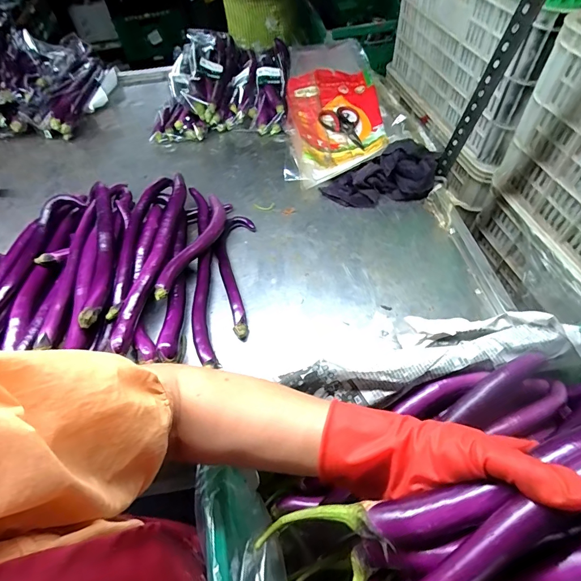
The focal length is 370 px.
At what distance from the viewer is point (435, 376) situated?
16.69 inches

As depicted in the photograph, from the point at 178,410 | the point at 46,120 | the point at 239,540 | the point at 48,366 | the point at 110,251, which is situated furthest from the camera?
the point at 46,120

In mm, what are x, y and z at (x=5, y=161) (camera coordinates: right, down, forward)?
(-692, -313, 899)

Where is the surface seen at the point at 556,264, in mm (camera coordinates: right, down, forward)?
(502, -50, 698)

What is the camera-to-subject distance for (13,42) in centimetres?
100.5

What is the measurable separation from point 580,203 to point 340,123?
521mm

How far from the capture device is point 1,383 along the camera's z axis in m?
0.190

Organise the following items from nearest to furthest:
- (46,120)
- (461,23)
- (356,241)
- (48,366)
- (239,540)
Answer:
(48,366), (239,540), (356,241), (461,23), (46,120)

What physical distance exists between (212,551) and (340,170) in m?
0.673

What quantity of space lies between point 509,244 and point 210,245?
2.155 feet

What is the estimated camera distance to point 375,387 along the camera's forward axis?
415 millimetres

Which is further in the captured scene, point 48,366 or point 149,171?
point 149,171

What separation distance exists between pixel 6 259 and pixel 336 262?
0.563 meters

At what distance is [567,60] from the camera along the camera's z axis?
595mm

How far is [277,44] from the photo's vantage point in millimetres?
1037

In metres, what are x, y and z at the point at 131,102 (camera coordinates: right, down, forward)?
(-0.450, -0.532, 1.047)

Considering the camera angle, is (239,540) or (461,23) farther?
(461,23)

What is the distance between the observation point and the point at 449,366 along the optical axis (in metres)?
0.423

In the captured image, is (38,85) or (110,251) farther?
(38,85)

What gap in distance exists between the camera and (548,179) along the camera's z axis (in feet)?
2.263

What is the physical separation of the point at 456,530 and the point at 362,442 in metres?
0.080

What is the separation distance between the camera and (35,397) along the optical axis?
199mm

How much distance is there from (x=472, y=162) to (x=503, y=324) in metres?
0.566
